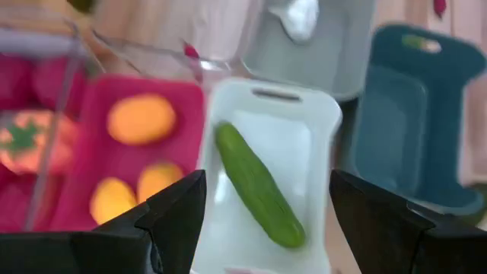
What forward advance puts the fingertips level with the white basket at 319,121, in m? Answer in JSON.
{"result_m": 0.191}

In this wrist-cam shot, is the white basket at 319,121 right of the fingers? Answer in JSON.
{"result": true}

